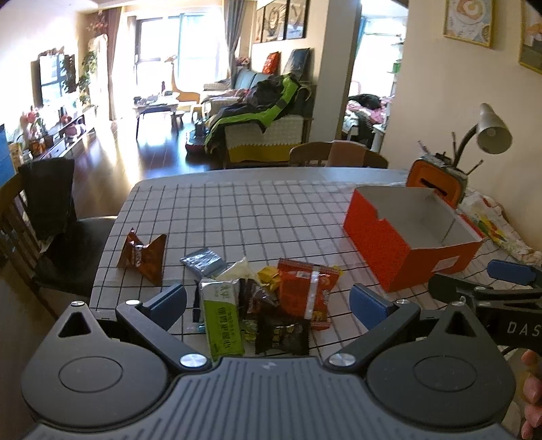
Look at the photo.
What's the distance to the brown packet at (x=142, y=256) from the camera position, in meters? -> 0.384 meters or so.
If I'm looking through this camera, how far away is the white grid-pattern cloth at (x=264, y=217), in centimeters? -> Estimated at 59.2 centimeters.
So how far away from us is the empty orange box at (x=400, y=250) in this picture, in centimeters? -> It's 39.1 centimeters away.
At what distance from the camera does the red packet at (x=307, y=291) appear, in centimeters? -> I'd say 37.3 centimeters.
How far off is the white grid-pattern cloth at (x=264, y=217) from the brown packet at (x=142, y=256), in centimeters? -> Approximately 29.7 centimeters.
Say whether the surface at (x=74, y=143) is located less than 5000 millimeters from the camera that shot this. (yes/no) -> Yes.
